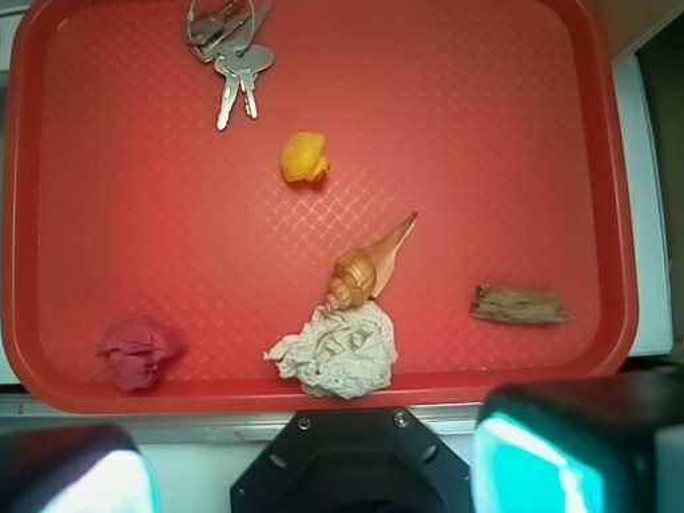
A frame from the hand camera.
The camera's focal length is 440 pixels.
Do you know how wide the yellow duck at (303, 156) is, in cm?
Roughly 2.8 centimeters
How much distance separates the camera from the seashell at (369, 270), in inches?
Roughly 10.4 inches
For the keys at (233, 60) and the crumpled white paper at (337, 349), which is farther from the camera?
The keys
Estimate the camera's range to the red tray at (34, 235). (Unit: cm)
Roughly 27.6 centimeters
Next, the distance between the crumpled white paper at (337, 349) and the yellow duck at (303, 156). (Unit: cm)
Roughly 11.8 centimeters
